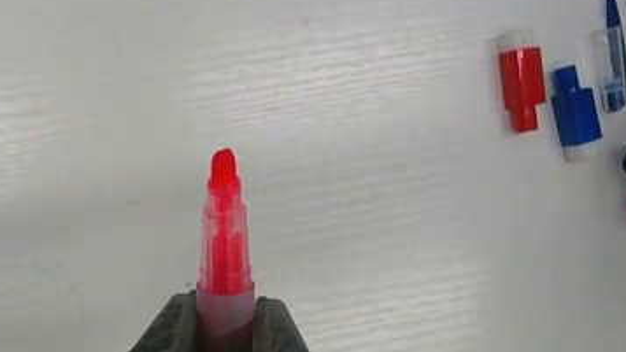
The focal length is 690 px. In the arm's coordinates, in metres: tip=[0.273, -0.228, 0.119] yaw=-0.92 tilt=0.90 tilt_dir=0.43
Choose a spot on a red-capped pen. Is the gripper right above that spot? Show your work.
Red-capped pen: pixel (227, 300)
Going straight down, the gripper lands at: (165, 274)
Offset right in the picture ≈ -0.006 m (as if seen from straight overhead; perspective puts the point's pixel right of the landing spot)
Offset up in the picture ≈ 0.006 m (as if seen from straight overhead; perspective puts the point's pixel below the landing spot)
Picture right, in the arm's axes = (cos(yaw), sin(yaw)) = (cos(-0.92), sin(-0.92)) = (0.606, -0.796)
Picture up, in the arm's axes = (-sin(yaw), cos(yaw)) = (0.796, 0.606)
Move = offset right * picture right + offset up * picture up = -0.006 * (0.606, -0.796) + 0.006 * (0.796, 0.606) = (0.001, 0.008) m
Target = tip + move = (0.273, -0.228) + (0.001, 0.008) = (0.274, -0.220) m
Length of the move = sqrt(0.001^2 + 0.008^2) = 0.008 m
Lined up (within 0.02 m)? 0.008 < 0.02, so yes
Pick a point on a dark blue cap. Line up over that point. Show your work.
Dark blue cap: pixel (574, 102)
Going straight down, the gripper lands at: (165, 274)
Offset right in the picture ≈ 0.167 m
Offset up in the picture ≈ 0.068 m
Picture right, in the arm's axes = (cos(yaw), sin(yaw)) = (cos(-0.92), sin(-0.92)) = (0.606, -0.796)
Picture up, in the arm's axes = (-sin(yaw), cos(yaw)) = (0.796, 0.606)
Move = offset right * picture right + offset up * picture up = 0.167 * (0.606, -0.796) + 0.068 * (0.796, 0.606) = (0.155, -0.092) m
Target = tip + move = (0.273, -0.228) + (0.155, -0.092) = (0.428, -0.320) m
Length of the move = sqrt(0.155^2 + (-0.092)^2) = 0.180 m
Lined up before the move (within 0.02 m)? 0.180 >= 0.02, so no
